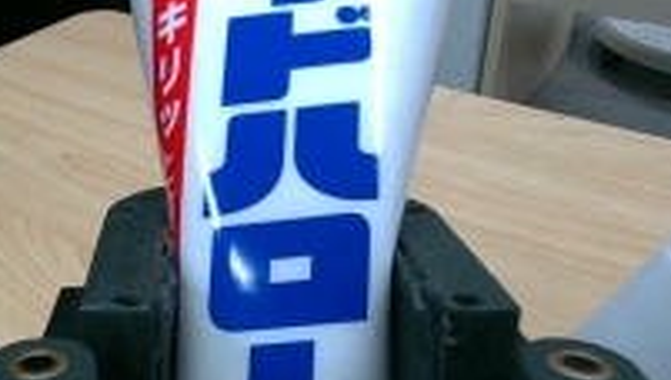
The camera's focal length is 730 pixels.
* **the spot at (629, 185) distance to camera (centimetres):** 37.2
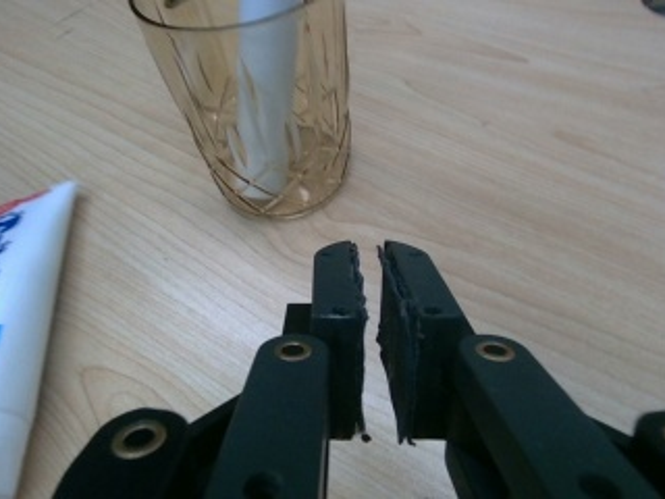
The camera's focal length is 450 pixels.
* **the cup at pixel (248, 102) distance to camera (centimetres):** 16.6
